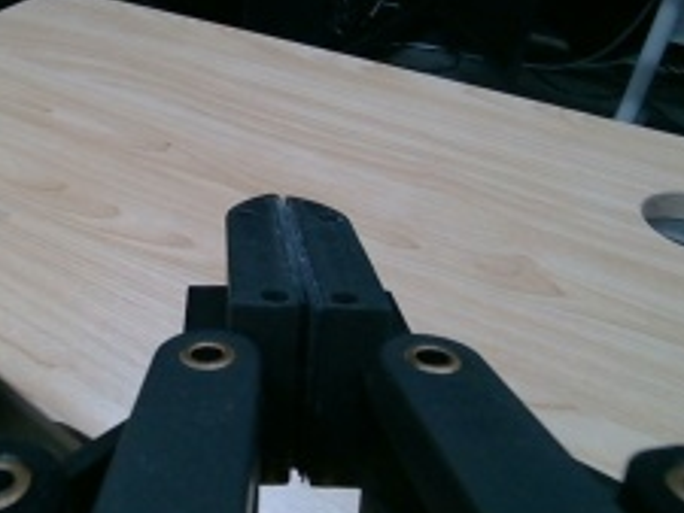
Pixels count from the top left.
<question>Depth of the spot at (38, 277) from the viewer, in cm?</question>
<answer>30.5 cm</answer>
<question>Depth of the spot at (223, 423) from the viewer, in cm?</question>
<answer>6.2 cm</answer>
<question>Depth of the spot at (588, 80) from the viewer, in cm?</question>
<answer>176.0 cm</answer>
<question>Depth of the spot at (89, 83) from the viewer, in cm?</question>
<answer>45.1 cm</answer>
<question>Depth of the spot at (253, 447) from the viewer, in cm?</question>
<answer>6.0 cm</answer>
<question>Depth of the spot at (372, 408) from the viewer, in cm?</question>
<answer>7.8 cm</answer>
